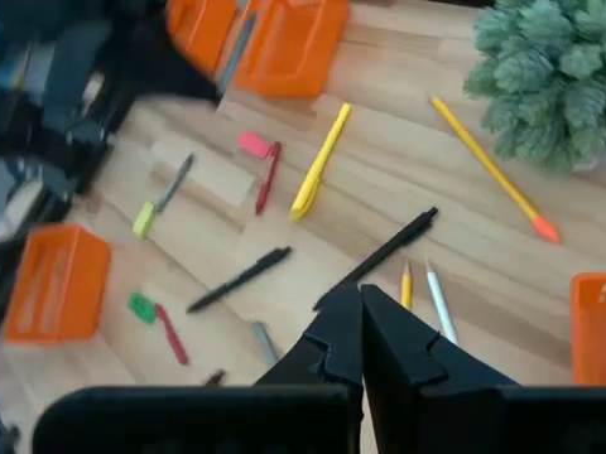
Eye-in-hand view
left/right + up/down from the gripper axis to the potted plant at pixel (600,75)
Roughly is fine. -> Right 14 cm, then up 6 cm.
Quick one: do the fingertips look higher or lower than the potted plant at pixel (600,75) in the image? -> Lower.
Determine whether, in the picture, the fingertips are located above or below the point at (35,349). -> Above.
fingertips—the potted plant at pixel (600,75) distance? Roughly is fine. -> 21 cm.
